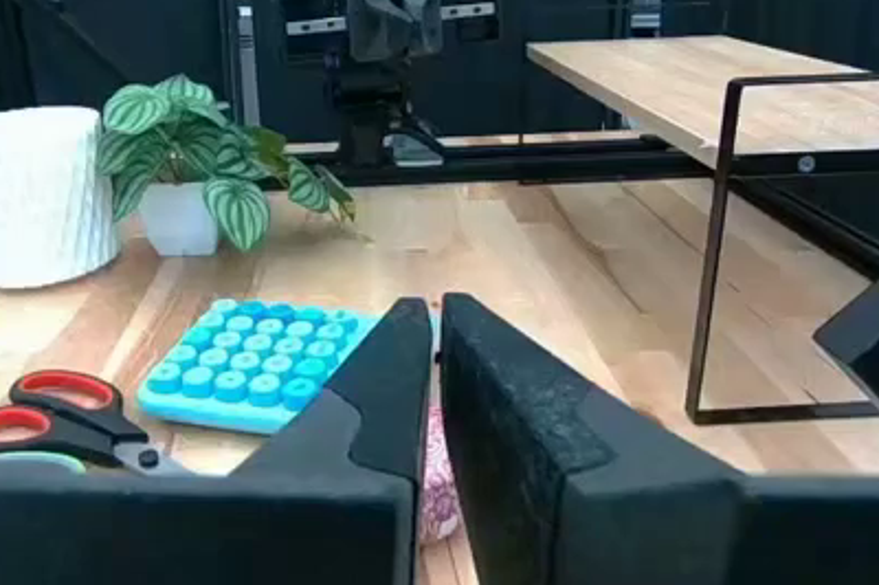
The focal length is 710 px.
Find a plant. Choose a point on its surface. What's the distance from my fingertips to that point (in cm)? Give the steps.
Where the fingertips would meet: pixel (429, 324), depth ≈ 10.9 cm
Plant: pixel (170, 141), depth ≈ 54.8 cm
Forward = object depth - fingertip depth = 54.8 - 10.9 = 43.9 cm
Right of the fingertips ≈ -15.7 cm
Down from the fingertips ≈ -6.5 cm
Straight-line distance = √(forward² + right² + down²) = √(43.9² + (-15.7)² + (-6.5)²) = 47.1 cm
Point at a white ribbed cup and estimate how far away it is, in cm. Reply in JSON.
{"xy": [34, 199], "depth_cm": 52.8}
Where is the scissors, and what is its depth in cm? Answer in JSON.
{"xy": [78, 429], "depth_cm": 37.9}
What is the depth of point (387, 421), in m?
0.066
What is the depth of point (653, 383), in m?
0.411
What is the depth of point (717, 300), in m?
0.503
